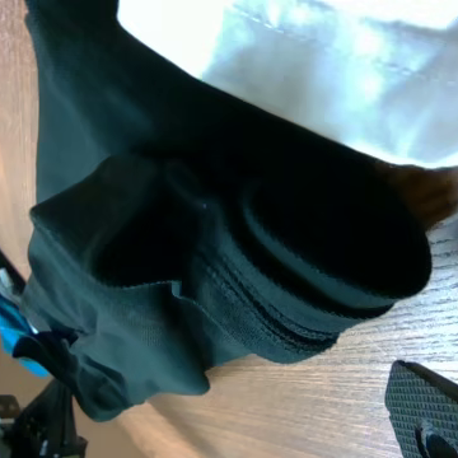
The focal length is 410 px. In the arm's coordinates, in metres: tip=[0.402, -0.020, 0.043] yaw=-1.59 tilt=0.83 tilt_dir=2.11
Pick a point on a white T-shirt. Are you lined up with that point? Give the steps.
White T-shirt: pixel (440, 83)
Spot straight below the gripper: (266, 308)
Gap right in the image ≈ 0.013 m
Gap up in the image ≈ 0.060 m
Image right, in the arm's axes = (cos(yaw), sin(yaw)) = (cos(-1.59), sin(-1.59)) = (-0.019, -1.000)
Image up, in the arm's axes = (-sin(yaw), cos(yaw)) = (1.000, -0.019)
Move = gap right × image right + gap up × image up = 0.013 × (-0.019, -1.000) + 0.060 × (1.000, -0.019) = (0.060, -0.014) m
New position = tip + move = (0.402, -0.020) + (0.060, -0.014) = (0.462, -0.034) m
Length of the move = √(0.060² + (-0.014)²) = 0.062 m
Lined up (within 0.02 m)? 0.062 ≥ 0.02, so no
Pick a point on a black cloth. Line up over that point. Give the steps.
Black cloth: pixel (229, 241)
Spot straight below the gripper: (266, 308)
Gap right in the image ≈ -0.008 m
Gap up in the image ≈ 0.026 m
Image right, in the arm's axes = (cos(yaw), sin(yaw)) = (cos(-1.59), sin(-1.59)) = (-0.019, -1.000)
Image up, in the arm's axes = (-sin(yaw), cos(yaw)) = (1.000, -0.019)
Move = gap right × image right + gap up × image up = -0.008 × (-0.019, -1.000) + 0.026 × (1.000, -0.019) = (0.026, 0.008) m
New position = tip + move = (0.402, -0.020) + (0.026, 0.008) = (0.428, -0.012) m
Length of the move = √(0.026² + 0.008²) = 0.027 m
Lined up before the move (within 0.02 m)? 0.027 ≥ 0.02, so no
